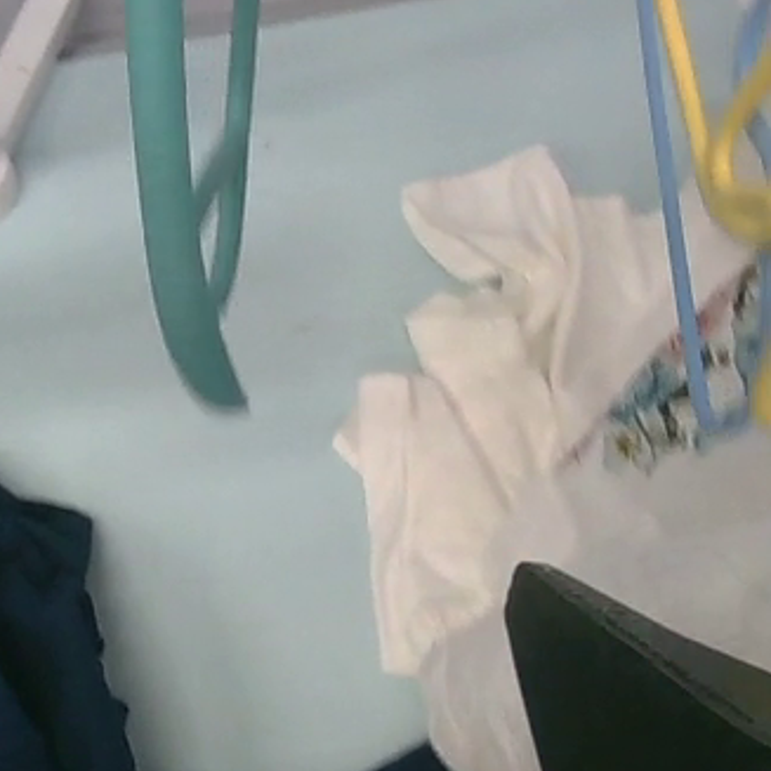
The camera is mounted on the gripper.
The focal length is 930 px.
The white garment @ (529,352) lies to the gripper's right.
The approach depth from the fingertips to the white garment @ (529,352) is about 32 centimetres.
